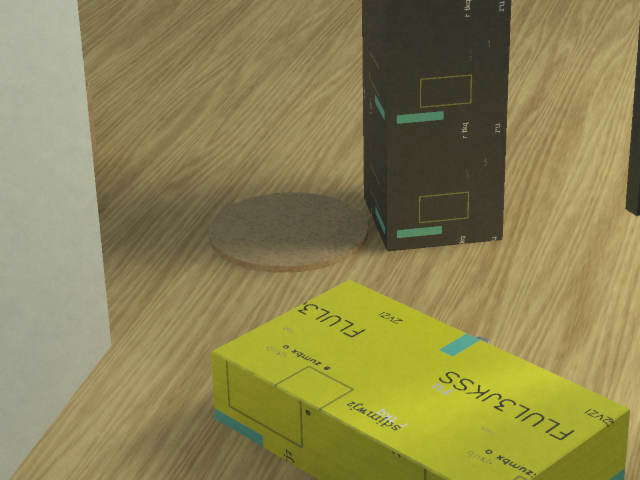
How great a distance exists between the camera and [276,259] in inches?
34.23

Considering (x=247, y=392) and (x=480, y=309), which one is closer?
(x=247, y=392)

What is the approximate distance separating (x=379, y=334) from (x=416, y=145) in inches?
6.25

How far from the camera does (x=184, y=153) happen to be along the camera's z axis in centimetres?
100.6

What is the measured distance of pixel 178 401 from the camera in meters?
0.754

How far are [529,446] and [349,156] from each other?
380 mm

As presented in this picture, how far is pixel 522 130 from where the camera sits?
1.026 metres

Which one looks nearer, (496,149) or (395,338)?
(395,338)

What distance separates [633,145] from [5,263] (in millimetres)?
274

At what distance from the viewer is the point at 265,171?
3.214ft

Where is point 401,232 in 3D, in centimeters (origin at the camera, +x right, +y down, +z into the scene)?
(4.6, -0.4, 87.8)

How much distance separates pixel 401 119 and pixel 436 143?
0.025m

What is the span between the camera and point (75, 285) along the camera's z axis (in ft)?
2.456

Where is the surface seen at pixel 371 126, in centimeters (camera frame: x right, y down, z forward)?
(2.9, -6.5, 89.2)

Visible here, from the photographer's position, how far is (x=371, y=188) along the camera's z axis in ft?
2.992

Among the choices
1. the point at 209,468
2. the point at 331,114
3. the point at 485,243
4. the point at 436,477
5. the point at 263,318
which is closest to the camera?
the point at 436,477

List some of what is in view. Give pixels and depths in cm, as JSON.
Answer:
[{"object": "coaster", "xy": [288, 232], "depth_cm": 89.8}]

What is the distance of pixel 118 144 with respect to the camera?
3.348 ft
